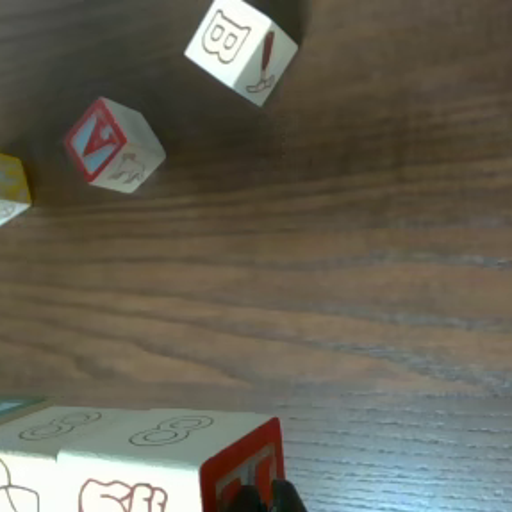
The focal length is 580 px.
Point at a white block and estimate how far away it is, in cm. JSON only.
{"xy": [115, 148], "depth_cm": 26.3}
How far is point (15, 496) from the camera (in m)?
0.105
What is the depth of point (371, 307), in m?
0.240
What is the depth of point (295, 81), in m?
0.253
